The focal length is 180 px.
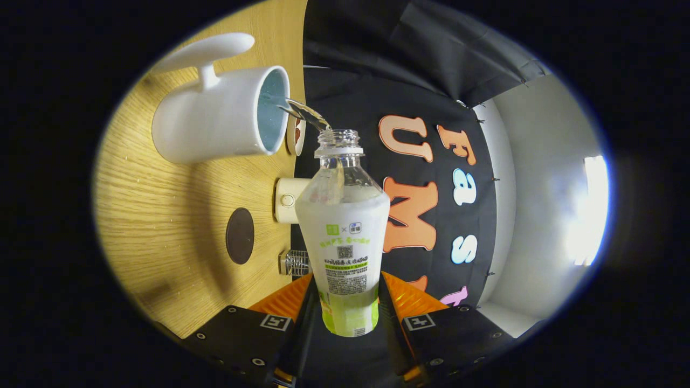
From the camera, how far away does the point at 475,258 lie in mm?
865

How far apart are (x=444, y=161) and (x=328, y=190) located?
0.967m

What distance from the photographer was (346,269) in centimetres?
9.7

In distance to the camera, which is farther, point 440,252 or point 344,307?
point 440,252

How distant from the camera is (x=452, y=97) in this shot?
39.30 inches

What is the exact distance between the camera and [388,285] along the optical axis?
0.114 m

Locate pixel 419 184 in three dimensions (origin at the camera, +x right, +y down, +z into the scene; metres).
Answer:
(0.330, -0.091, 0.778)

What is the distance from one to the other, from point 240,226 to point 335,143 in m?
0.182

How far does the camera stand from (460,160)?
3.000ft

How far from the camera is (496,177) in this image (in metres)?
1.108

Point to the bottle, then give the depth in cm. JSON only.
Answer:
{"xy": [345, 237], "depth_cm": 9.0}

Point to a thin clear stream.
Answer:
(304,112)

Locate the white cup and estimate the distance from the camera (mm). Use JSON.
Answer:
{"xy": [215, 127], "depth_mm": 55}

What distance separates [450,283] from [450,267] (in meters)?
0.134

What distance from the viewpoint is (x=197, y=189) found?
0.106 metres

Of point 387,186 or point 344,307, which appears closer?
point 344,307

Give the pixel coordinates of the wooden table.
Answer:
[161,227]

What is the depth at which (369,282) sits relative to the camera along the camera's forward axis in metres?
0.106

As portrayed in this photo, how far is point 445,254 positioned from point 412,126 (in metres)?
0.800

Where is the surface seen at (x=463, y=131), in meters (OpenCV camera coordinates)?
(0.837, -0.581, 1.001)

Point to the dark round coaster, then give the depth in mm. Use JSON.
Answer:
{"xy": [240, 235], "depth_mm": 193}

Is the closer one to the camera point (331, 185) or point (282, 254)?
point (331, 185)
